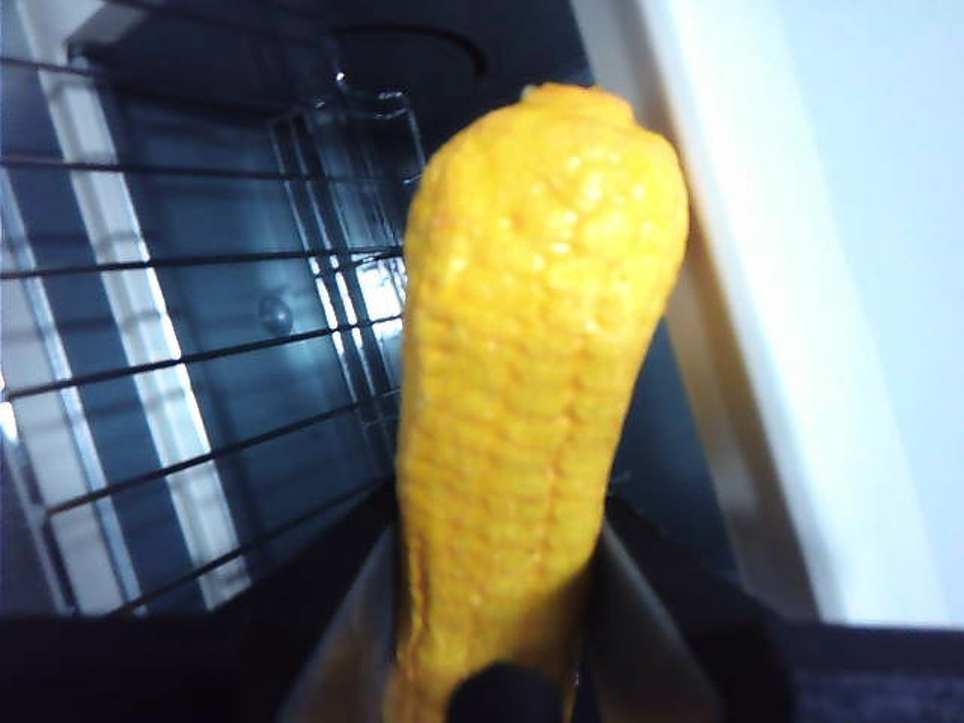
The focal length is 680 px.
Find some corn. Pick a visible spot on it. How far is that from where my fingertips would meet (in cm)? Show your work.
Where the fingertips would meet: at (493, 490), depth: about 13.4 cm
Corn: at (527, 408), depth: about 8.7 cm
Forward = object depth - fingertip depth = 8.7 - 13.4 = -4.7 cm
Right of the fingertips: about 0.5 cm
Down from the fingertips: about -1.9 cm
Straight-line distance = sqrt(forward^2 + right^2 + down^2) = sqrt((-4.7)^2 + 0.5^2 + (-1.9)^2) = 5.1 cm
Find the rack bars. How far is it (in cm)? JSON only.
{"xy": [170, 362], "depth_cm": 21.8}
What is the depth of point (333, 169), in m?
0.288
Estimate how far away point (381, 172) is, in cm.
30.5
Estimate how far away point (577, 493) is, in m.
0.093
